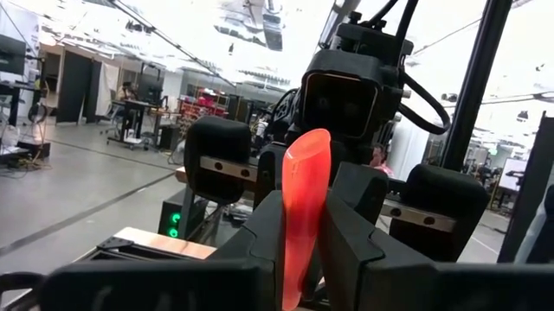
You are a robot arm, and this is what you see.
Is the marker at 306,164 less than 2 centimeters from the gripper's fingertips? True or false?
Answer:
false
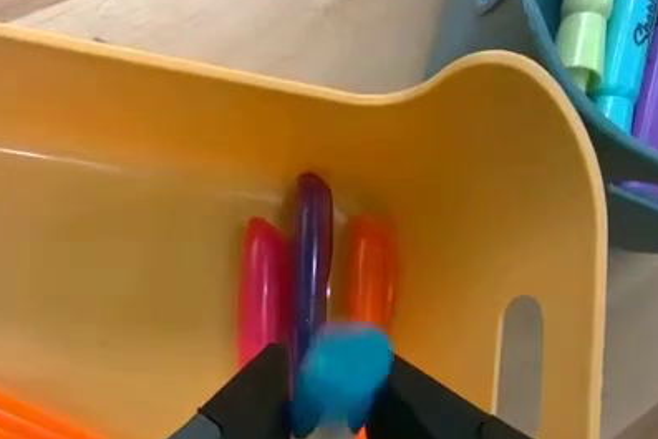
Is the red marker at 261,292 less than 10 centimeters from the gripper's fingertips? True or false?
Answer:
true
